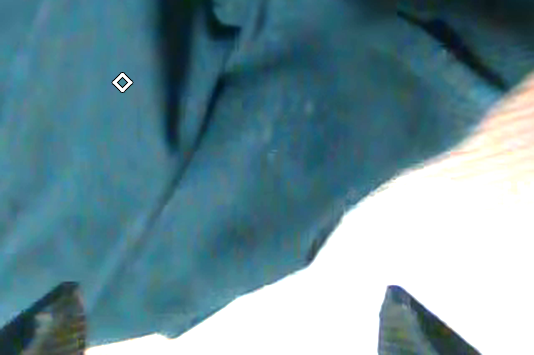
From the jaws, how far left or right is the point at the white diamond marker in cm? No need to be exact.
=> 4 to the left
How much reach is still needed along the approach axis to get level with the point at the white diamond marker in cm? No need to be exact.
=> 13
